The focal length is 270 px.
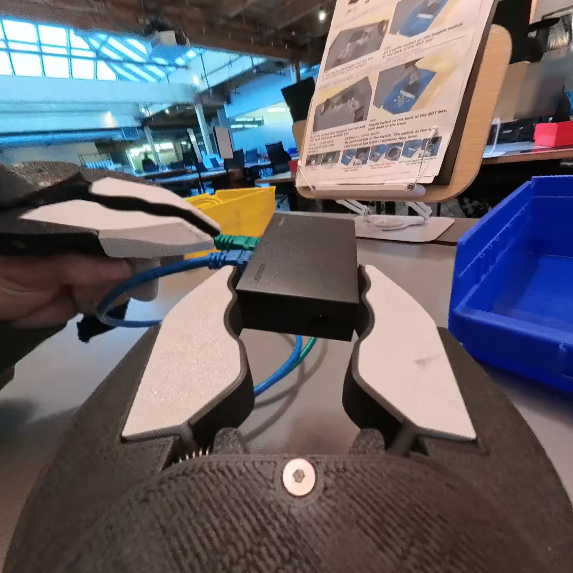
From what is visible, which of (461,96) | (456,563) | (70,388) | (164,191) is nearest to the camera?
(456,563)

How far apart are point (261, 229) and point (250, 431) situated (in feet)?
1.744

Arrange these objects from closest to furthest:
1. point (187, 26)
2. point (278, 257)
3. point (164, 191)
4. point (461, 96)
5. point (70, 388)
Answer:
point (278, 257)
point (164, 191)
point (70, 388)
point (461, 96)
point (187, 26)

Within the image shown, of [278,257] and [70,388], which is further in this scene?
[70,388]

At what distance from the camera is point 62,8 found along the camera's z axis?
13.161 feet

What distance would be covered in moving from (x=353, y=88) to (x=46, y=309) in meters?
0.561

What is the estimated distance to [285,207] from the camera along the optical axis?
428.8 cm

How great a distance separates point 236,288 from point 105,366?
10.47 inches

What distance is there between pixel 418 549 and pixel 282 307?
85mm

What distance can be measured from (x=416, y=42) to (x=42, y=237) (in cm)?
56.2

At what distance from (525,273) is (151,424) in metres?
0.418

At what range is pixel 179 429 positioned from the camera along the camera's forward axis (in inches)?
2.48

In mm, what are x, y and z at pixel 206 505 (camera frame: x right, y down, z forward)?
(-13, 37, 47)

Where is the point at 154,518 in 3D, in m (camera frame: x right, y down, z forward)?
(-0.021, 0.038, 0.046)

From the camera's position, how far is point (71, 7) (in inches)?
156.57

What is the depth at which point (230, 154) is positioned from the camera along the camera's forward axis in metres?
3.271

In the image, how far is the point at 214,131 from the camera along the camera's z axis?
3094 millimetres

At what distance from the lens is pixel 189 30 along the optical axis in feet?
16.378

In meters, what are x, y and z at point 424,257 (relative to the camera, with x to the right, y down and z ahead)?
(0.218, -0.045, 0.418)

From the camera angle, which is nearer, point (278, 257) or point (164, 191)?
point (278, 257)

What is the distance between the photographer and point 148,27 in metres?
4.465

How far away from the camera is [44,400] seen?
0.269 metres

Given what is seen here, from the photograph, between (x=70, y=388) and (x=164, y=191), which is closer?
(x=164, y=191)
